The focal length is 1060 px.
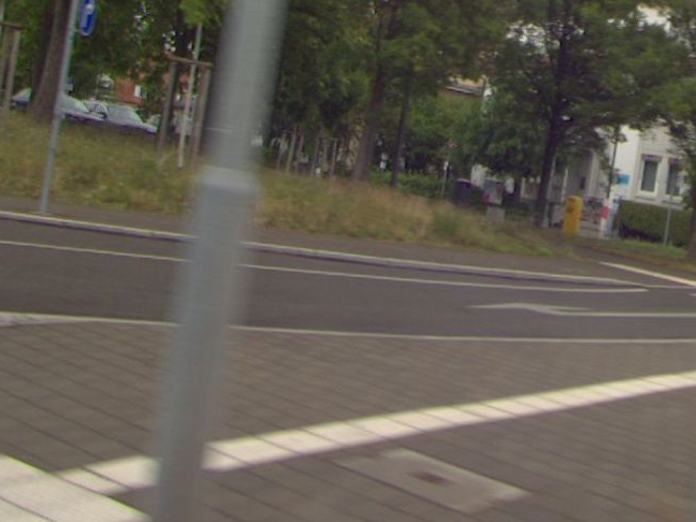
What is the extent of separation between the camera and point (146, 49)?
36.4 metres

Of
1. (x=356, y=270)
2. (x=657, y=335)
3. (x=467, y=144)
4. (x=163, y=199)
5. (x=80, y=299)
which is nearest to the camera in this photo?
(x=80, y=299)

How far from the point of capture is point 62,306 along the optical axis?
28.7 feet

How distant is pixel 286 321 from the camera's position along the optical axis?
363 inches

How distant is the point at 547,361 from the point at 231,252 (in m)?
5.73

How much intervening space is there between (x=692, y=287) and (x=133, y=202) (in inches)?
381

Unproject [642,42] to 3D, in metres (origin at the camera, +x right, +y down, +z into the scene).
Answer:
(6.64, -4.75, 22.99)

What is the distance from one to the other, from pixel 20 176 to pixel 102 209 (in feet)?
5.90

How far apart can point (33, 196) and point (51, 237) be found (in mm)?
3888

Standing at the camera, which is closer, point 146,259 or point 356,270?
point 146,259

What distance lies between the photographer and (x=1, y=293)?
9.06 metres

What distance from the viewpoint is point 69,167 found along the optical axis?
684 inches

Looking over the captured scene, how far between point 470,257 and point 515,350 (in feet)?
27.4

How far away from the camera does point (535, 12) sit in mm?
26169

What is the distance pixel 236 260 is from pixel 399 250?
44.3 feet

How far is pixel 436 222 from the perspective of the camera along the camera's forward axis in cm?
1898

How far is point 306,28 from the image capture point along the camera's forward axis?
115 feet

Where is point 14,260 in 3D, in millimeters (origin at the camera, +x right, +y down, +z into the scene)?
(-3107, -29, 10836)

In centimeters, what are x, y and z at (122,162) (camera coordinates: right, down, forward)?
(-368, -161, 1861)

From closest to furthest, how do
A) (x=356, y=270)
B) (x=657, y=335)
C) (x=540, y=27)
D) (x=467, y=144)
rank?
(x=657, y=335) < (x=356, y=270) < (x=540, y=27) < (x=467, y=144)

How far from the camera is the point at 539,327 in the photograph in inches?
434

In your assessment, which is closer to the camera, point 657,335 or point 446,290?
point 657,335
